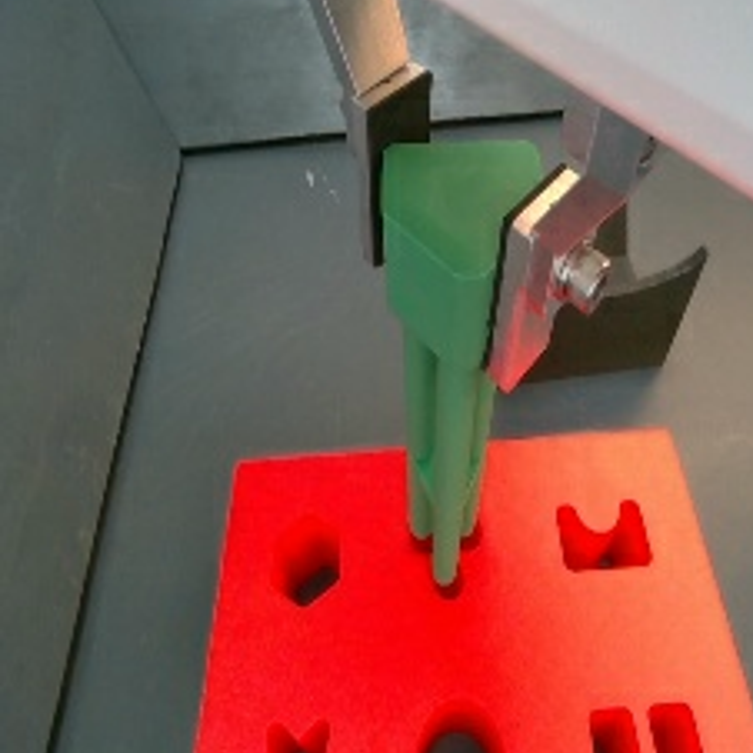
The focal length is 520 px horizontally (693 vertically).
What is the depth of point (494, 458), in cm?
27.2
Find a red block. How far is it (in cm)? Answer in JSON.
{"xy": [584, 641], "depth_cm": 22.8}
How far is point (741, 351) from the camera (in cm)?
36.5
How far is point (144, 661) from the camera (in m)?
0.280
